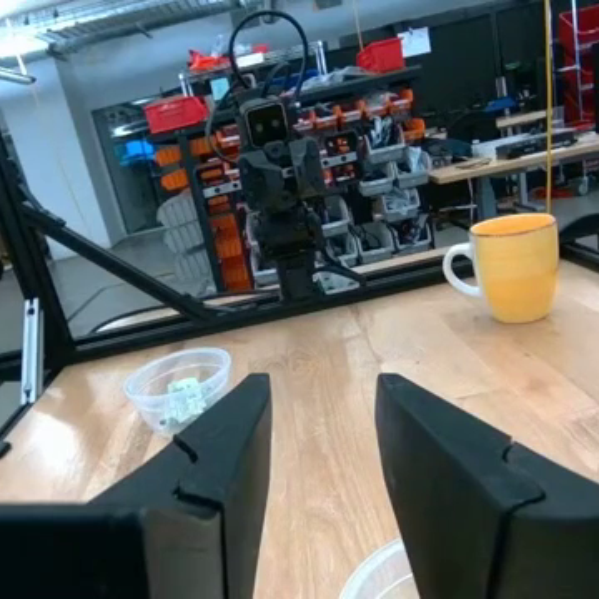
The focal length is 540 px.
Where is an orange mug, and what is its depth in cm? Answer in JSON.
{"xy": [508, 267], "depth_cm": 53.7}
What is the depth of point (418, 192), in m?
2.157
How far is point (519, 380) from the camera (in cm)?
46.1
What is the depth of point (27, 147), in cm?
514.3
